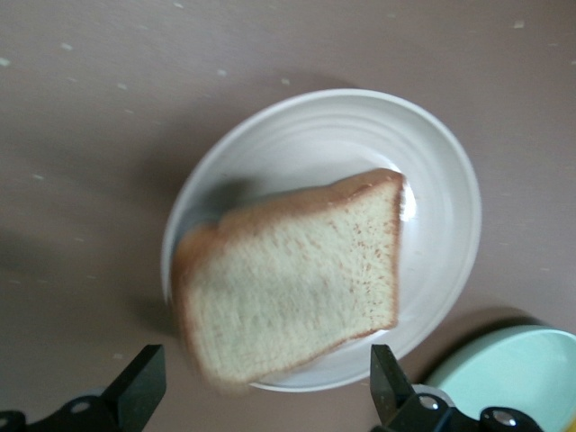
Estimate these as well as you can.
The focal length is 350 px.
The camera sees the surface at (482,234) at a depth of 273 millimetres.
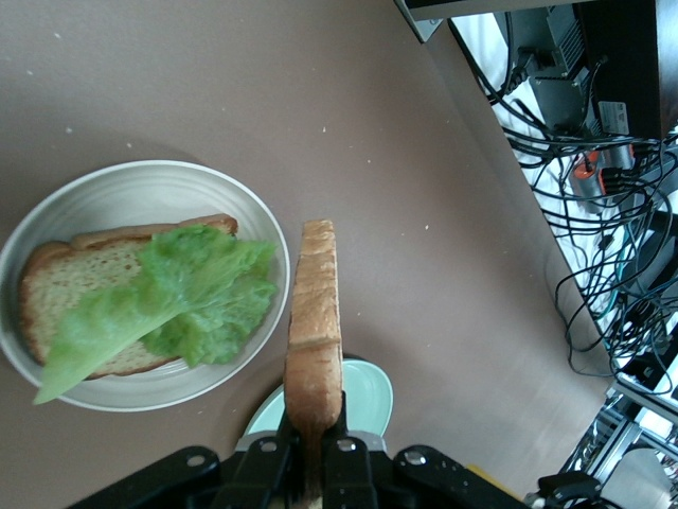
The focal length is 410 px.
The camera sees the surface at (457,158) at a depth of 466 millimetres.
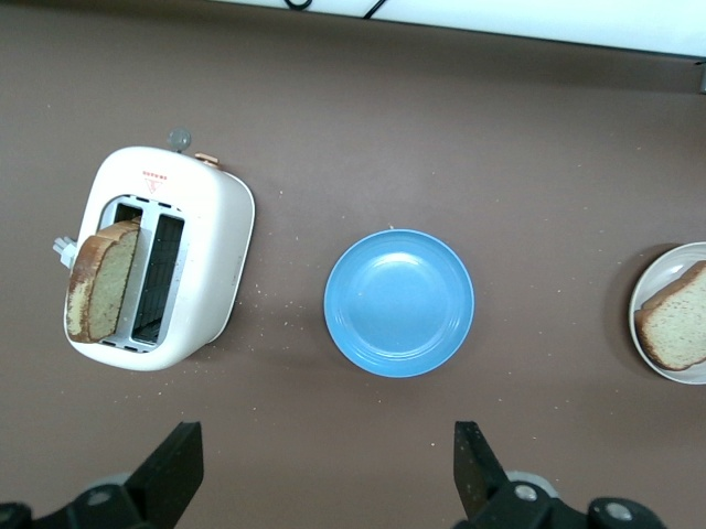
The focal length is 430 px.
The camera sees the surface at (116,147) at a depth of 558 millimetres.
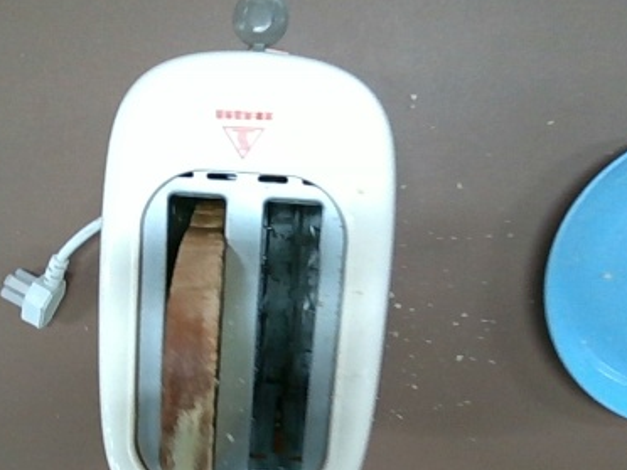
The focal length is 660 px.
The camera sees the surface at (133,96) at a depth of 274 millimetres.
